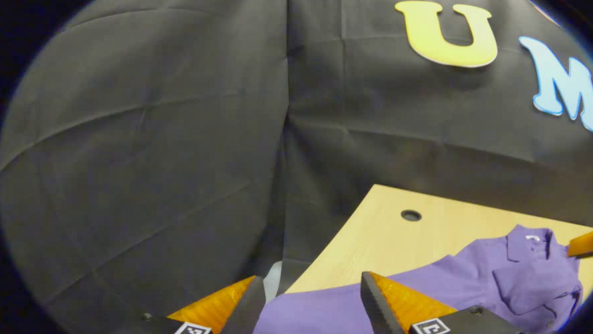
(1) From where the camera is, is the spot at x=333, y=70 the more distant one compared to the spot at x=186, y=135?
a) Yes b) No
Solution: a
(2) Tell me the distance from the camera to the spot at x=397, y=240.
a) 80 cm b) 289 cm c) 42 cm d) 153 cm
Solution: c
(3) Tell me if the spot at x=439, y=297 is farther away than the spot at x=441, y=265.
a) No b) Yes
Solution: a
(4) How far off is the spot at x=439, y=297 from the spot at x=204, y=280?
a) 72 cm b) 119 cm
Solution: a
(5) Quick sanity check: the spot at x=204, y=280 more than 90 cm out from the camera?
a) Yes b) No
Solution: b
